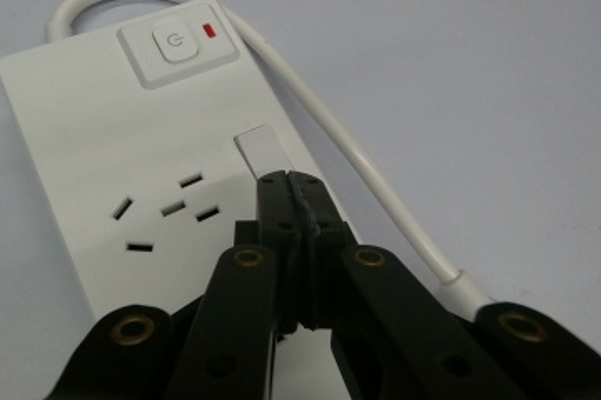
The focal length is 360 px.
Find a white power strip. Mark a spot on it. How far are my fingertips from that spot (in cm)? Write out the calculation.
Where the fingertips would meet: pixel (293, 224), depth ≈ 11.4 cm
White power strip: pixel (154, 124), depth ≈ 12.5 cm
Ahead = object depth - fingertip depth = 12.5 - 11.4 = 1.1 cm
Right of the fingertips ≈ -4.7 cm
Down from the fingertips ≈ -3.4 cm
Distance = sqrt(ahead^2 + right^2 + down^2) = sqrt(1.1^2 + (-4.7)^2 + (-3.4)^2) = 5.9 cm
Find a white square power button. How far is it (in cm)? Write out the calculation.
Position in the image: (174, 37)
Edge pixels: (161, 48), (190, 33)
Apparent size = sqrt((190 - 161)^2 + (48 - 33)^2) = 33 px
Physical size ≈ 1.3 cm
Depth = focal length * physical size / apparent size = 360 * 1.3 / 33 = 14.2 cm
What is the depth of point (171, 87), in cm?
13.0
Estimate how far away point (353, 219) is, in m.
0.150
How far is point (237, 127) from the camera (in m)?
0.129
